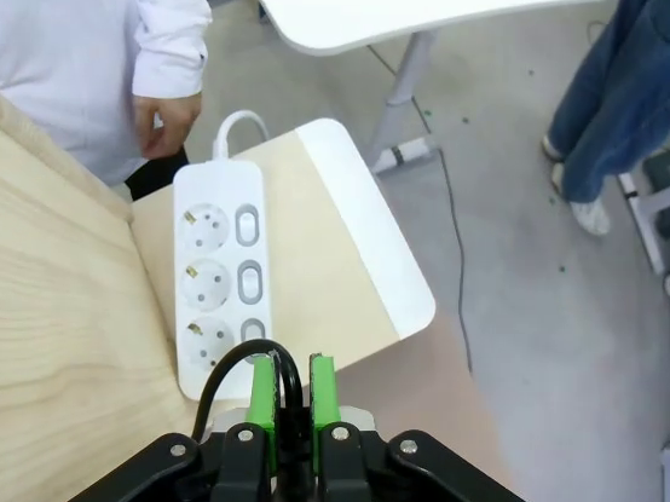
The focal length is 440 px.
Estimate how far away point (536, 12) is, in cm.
150.3
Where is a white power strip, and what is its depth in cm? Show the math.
Location: (223, 263)
Edges: (174, 272), (267, 270)
Span in the image = √((267 − 174)² + (272 − 270)²) = 93 px
True span ≈ 7.0 cm
Depth = focal length × true span / span in the image = 440 × 7.0 / 93 = 33.1 cm
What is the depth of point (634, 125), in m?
0.810
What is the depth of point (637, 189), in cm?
134.2
